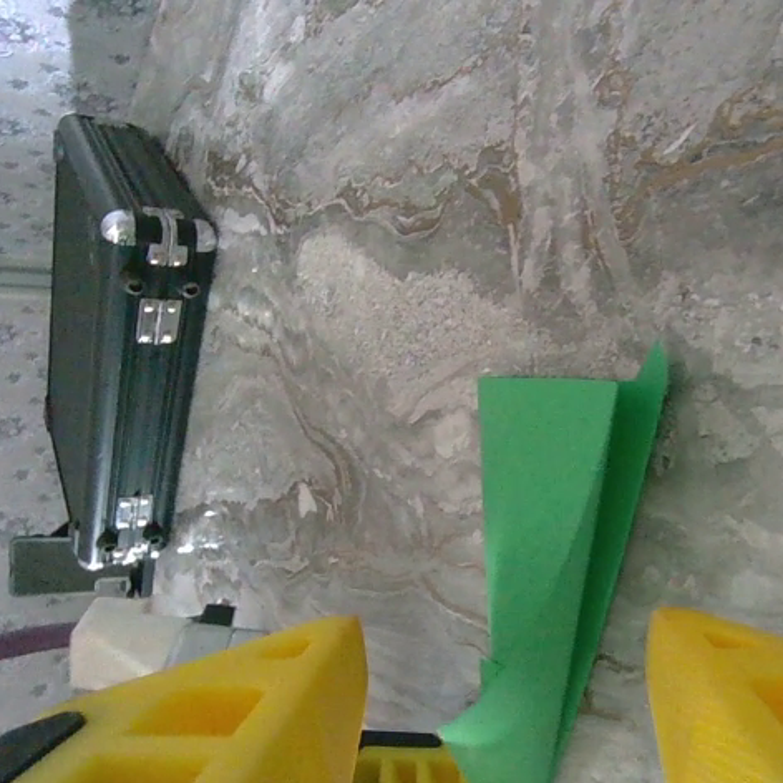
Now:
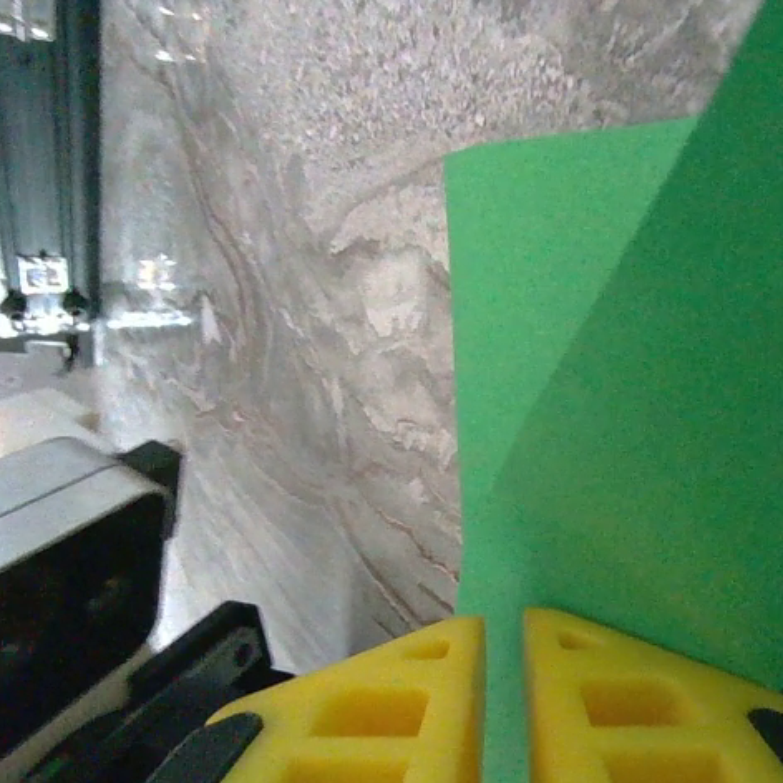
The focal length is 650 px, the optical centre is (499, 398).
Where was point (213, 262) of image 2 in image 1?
[311, 457]
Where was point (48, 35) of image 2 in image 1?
[172, 338]
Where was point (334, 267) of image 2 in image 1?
[412, 431]
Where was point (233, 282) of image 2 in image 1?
[330, 465]
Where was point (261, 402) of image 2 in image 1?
[356, 538]
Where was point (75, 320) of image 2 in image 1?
[150, 549]
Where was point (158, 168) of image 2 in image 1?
[257, 409]
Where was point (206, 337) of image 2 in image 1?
[302, 513]
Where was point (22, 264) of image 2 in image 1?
[121, 504]
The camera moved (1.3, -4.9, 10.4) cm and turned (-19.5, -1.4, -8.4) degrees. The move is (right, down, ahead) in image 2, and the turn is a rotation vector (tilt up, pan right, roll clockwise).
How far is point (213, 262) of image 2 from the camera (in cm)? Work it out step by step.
Match in image 1: (311, 457)
Lens distortion: small
Corrected for the turn = (311, 457) rotated by (19.5, 1.4, 8.4) degrees = (332, 205)
Disparity in x = 332 − 213 = 119 px
Pixels from centre = 332 − 499 = -167 px
Depth = (focal length × move right − pixels from centre × move ahead) ÷ disparity = (650 × 1.3 − (-167) × 10.4) ÷ 119 = (845 − (-1736.8)) ÷ 119 = 2581.8 ÷ 119 = 21.7 cm
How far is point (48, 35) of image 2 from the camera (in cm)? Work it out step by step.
Match in image 1: (172, 338)
Lens distortion: small
Corrected for the turn = (172, 338) rotated by (19.5, 1.4, 8.4) degrees = (188, 48)
Disparity in x = 188 − 48 = 140 px
Pixels from centre = 188 − 499 = -311 px
Depth = (focal length × move right − pixels from centre × move ahead) ÷ disparity = (650 × 1.3 − (-311) × 10.4) ÷ 140 = (845 − (-3234.4)) ÷ 140 = 4079.4 ÷ 140 = 29.1 cm
